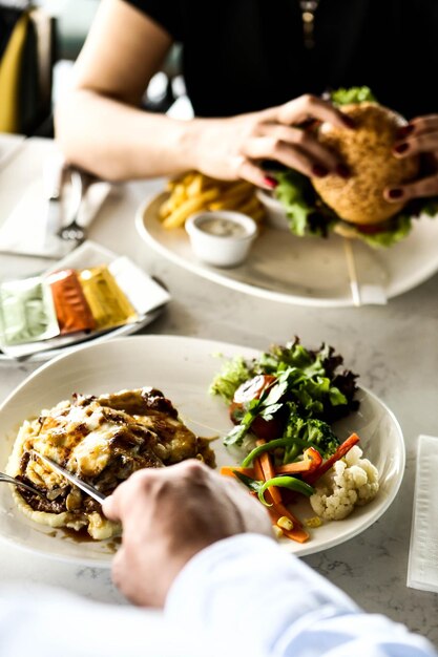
Q: Tell me if the sesame seed bun is nearer to the camera than 2000 mm.
A. No
B. Yes
A: B.
Q: Give me the direct distance from the point at (60, 424) to the white ceramic bowl at pixel (221, 236).
A. 309 mm
B. 662 mm
C. 144 mm
D. 1418 mm
A: A.
Q: Range to the point at (60, 424)?
A. 1406 mm
B. 812 mm
A: B.
Q: what depth is the white ceramic bowl at pixel (221, 236) at
A. 5777 mm
B. 3277 mm
C. 1859 mm
D. 1055 mm
A: D.
